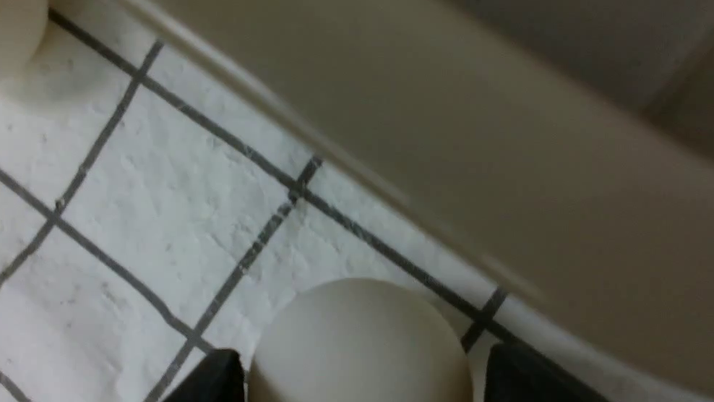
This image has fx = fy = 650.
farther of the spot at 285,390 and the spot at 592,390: The spot at 592,390.
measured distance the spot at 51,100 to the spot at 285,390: 0.10 m.
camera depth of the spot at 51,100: 0.15 m.
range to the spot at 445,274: 0.13 m.
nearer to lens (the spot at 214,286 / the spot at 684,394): The spot at 684,394.
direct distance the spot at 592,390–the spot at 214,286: 0.08 m.
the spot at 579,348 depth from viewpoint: 0.12 m.
